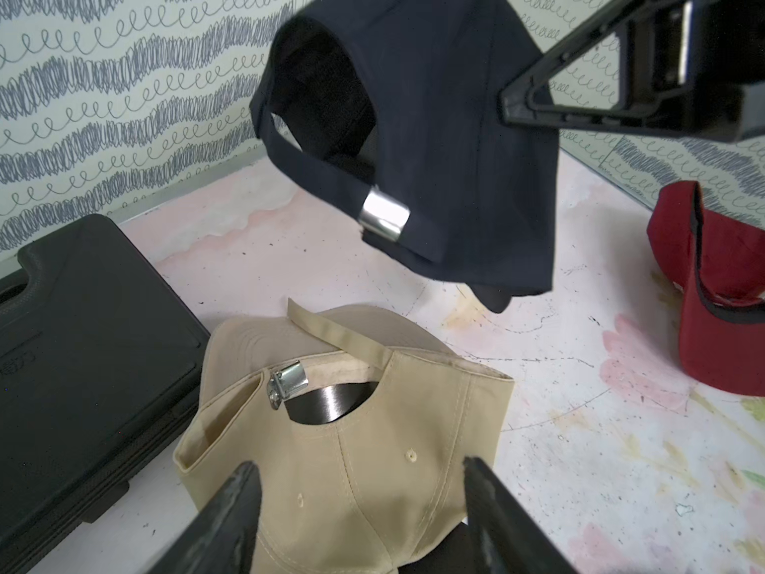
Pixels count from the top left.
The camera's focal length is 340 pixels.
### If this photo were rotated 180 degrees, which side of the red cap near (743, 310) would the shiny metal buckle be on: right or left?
Right

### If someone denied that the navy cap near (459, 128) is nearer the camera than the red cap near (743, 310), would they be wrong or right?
Wrong

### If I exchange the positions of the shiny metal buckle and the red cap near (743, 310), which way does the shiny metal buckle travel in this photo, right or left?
Right

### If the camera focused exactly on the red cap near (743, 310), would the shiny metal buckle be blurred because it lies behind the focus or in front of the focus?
In front of the focus

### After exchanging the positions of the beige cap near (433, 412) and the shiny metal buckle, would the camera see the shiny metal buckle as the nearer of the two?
No

